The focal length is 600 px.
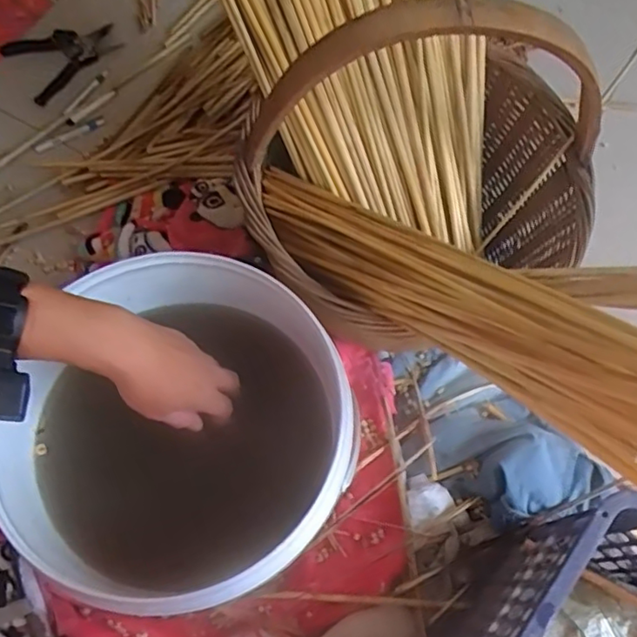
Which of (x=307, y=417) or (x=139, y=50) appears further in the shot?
(x=139, y=50)

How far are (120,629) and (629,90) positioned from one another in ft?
3.78

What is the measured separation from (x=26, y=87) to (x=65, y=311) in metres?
0.78

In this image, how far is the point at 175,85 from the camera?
1019 mm

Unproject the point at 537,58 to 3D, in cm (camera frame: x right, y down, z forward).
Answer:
(40.5, -47.7, 112.1)

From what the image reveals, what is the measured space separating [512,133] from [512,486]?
18.50 inches

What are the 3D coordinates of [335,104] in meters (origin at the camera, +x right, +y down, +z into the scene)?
(0.020, -0.238, 0.686)

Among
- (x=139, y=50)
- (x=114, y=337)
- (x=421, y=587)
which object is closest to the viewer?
(x=114, y=337)

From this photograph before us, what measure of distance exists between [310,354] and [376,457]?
0.25 m

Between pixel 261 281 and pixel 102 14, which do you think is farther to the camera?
pixel 102 14

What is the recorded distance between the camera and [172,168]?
972mm

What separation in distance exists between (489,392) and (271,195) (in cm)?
40.1

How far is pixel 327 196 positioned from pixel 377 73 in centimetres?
14.2

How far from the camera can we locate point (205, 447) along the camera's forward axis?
734 mm

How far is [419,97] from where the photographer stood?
70.4 centimetres

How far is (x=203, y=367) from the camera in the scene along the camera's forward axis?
518mm

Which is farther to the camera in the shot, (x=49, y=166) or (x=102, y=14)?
(x=102, y=14)

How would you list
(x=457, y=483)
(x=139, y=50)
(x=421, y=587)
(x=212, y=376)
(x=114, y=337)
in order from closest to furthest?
(x=114, y=337) → (x=212, y=376) → (x=421, y=587) → (x=457, y=483) → (x=139, y=50)

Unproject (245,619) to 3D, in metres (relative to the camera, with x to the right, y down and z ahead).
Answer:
(-0.085, 0.355, 0.689)

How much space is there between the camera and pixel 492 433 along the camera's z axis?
30.09 inches

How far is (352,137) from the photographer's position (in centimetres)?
70.9

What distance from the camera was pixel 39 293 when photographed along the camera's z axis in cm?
42.6

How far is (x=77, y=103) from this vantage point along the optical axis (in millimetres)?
1025
